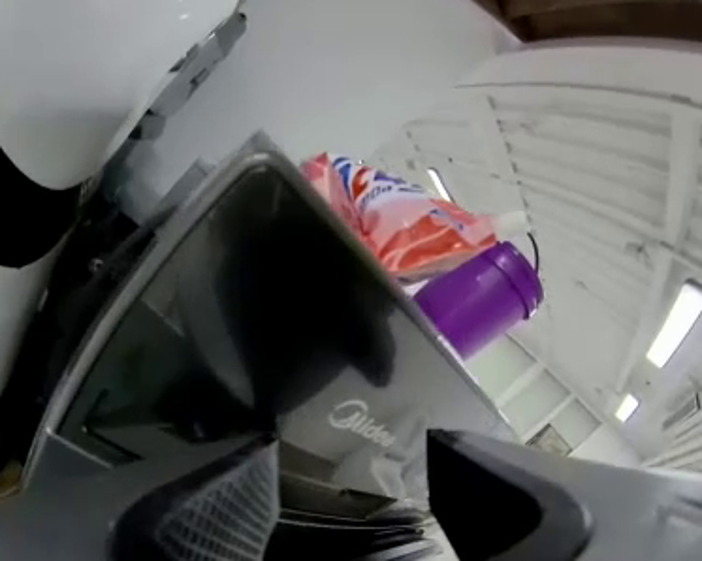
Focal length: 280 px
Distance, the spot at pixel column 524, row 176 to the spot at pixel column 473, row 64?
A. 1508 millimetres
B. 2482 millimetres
A
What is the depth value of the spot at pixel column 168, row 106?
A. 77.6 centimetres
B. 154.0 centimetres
A
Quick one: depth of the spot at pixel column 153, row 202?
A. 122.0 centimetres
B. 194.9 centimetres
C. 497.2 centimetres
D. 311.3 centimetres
A
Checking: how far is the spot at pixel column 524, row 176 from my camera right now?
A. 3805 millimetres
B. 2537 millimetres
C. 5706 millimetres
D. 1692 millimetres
B
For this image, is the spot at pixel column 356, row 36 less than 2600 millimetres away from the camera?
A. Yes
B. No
A
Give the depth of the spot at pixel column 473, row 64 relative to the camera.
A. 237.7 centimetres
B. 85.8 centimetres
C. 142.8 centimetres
C
